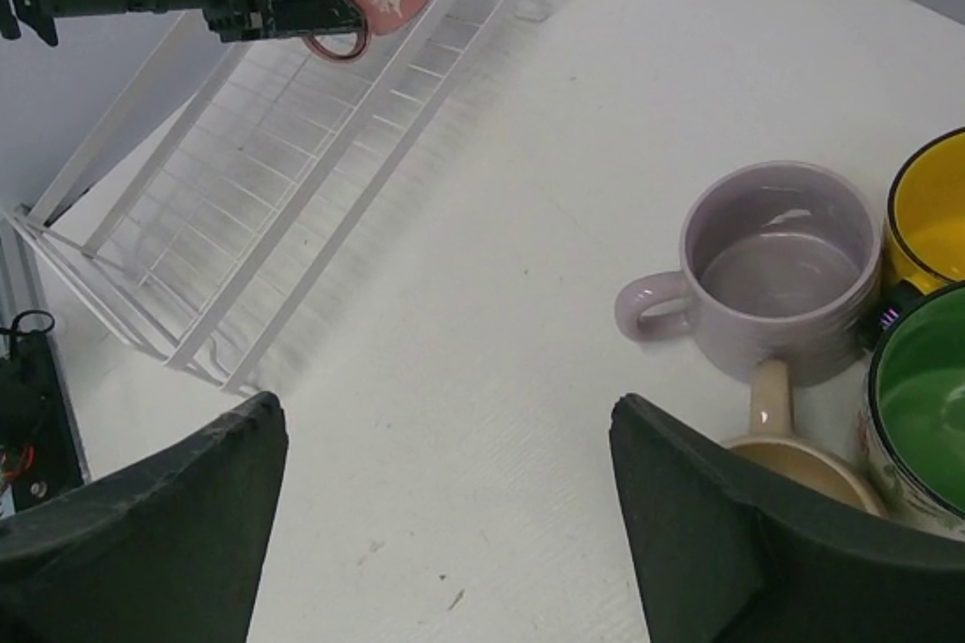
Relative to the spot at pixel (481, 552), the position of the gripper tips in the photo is higher.
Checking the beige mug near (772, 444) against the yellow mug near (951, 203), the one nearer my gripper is the beige mug.
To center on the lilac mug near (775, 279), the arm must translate right.
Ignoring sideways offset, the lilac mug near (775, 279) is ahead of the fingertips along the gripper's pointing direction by 19.9 centimeters.
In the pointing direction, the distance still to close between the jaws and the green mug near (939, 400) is 11.0 centimeters.
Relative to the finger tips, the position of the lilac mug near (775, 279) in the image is higher.
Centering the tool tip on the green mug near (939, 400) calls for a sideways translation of 24.8 centimeters right.
